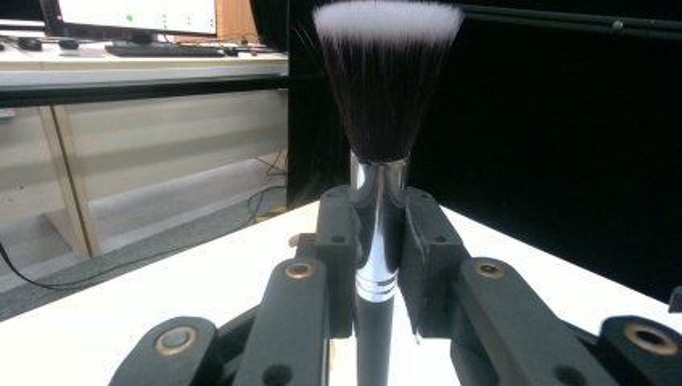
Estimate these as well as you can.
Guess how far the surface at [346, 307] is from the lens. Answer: Around 79 mm
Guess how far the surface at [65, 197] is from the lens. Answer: Around 1200 mm
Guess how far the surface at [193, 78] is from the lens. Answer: Around 1045 mm
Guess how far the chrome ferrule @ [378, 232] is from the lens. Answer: Around 88 mm
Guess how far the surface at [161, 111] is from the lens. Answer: Around 1354 mm
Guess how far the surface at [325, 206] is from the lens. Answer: Around 93 mm
